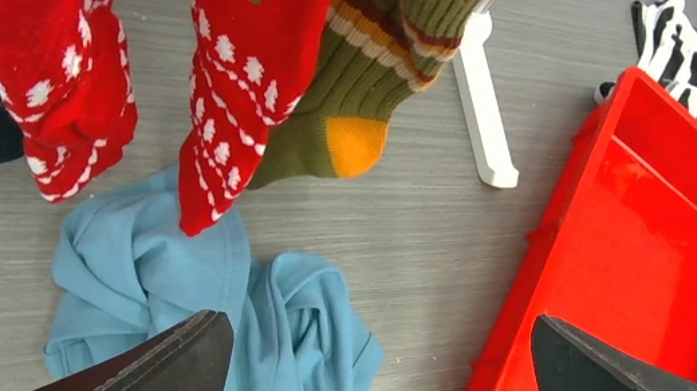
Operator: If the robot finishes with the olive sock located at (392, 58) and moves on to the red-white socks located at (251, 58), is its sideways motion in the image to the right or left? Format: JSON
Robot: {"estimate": "left"}
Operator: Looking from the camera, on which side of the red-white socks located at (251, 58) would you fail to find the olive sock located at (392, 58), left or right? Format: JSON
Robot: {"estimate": "left"}
